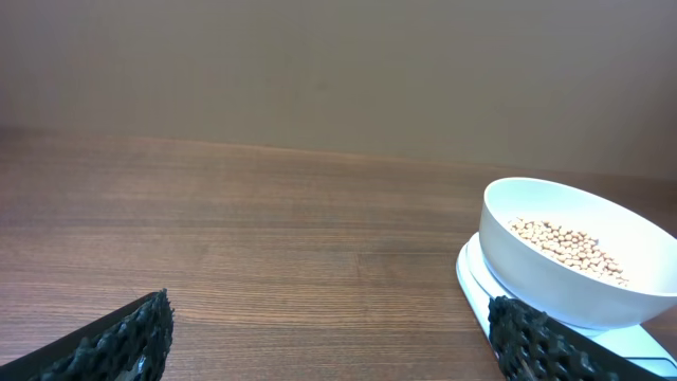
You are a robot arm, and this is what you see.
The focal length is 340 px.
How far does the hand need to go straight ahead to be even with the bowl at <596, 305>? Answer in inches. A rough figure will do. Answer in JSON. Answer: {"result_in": 4}
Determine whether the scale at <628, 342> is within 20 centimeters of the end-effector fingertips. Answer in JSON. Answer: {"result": false}
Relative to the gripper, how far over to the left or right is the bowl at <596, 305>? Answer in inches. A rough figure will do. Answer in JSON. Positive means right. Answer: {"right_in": 7}
